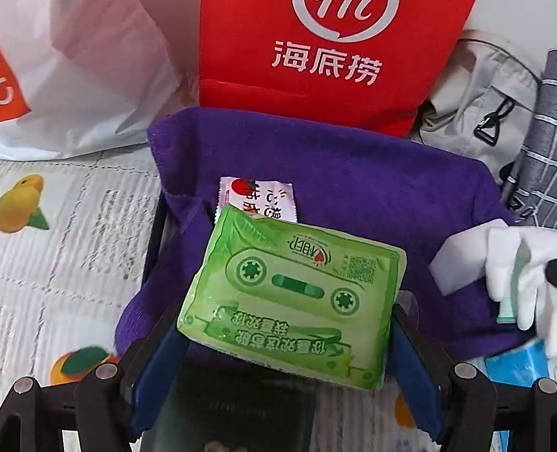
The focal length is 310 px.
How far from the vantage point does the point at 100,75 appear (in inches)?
7.22

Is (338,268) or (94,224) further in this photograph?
(94,224)

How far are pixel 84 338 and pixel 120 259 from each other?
6.6 cm

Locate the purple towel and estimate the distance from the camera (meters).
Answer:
[367, 189], 0.285 meters

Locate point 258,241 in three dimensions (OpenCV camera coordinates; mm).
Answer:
(-7, 5, 106)

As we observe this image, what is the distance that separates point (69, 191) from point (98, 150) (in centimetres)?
4.6

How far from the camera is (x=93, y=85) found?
0.604 ft

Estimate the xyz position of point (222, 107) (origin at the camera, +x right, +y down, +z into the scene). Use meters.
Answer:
(-0.055, -0.116, 0.288)

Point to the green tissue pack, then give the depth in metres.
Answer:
(296, 296), 0.099 metres

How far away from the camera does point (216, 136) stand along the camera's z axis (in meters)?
0.263

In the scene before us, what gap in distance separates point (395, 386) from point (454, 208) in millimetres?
196

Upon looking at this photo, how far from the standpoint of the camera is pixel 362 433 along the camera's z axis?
0.176 metres

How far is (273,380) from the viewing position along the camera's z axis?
13.4 centimetres

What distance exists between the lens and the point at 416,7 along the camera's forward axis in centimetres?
19.0

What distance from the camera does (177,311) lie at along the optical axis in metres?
0.102

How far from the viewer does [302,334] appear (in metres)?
0.095

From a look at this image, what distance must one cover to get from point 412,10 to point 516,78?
15.9 centimetres

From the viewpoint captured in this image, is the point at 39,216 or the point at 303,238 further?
the point at 39,216

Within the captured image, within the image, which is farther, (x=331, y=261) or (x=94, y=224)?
(x=94, y=224)
